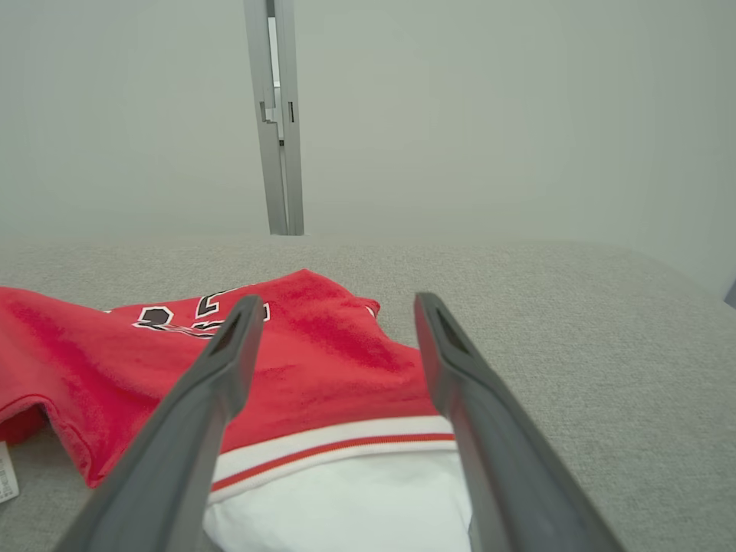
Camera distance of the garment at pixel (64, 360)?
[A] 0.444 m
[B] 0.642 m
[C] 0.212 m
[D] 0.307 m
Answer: C
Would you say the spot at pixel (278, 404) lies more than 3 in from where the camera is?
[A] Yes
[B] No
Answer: A
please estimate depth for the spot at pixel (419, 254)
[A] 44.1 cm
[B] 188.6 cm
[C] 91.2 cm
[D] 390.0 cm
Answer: A
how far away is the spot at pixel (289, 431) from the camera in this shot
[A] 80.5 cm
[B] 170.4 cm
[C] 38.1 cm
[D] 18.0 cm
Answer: D
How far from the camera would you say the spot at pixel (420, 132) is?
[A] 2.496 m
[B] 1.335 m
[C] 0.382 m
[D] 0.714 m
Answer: D
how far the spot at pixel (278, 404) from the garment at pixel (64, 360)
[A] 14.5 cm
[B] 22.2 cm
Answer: A
